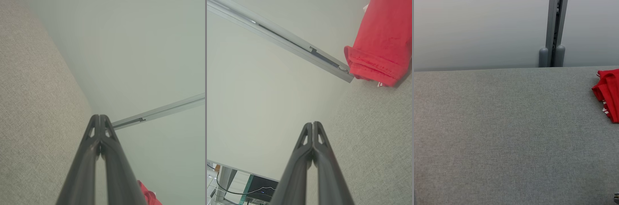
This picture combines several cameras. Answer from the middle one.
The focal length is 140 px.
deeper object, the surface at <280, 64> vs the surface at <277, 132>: The surface at <277, 132>
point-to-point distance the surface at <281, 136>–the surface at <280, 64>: 452 mm
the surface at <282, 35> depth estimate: 614 mm
